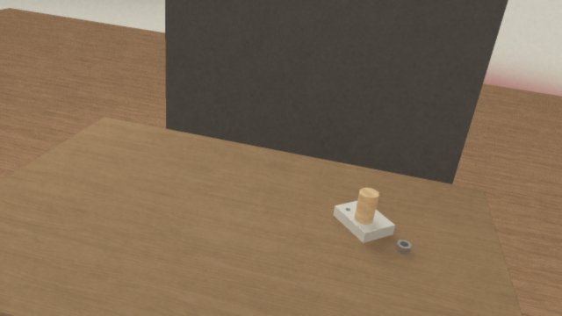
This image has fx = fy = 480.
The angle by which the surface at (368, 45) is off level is 90°.
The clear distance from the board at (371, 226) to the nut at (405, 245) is 2.3 cm.
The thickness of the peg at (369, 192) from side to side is 2.8 cm.
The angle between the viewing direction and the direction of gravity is 63°.
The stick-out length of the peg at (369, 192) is 4.6 cm.
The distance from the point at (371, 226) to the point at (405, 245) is 5.4 cm.
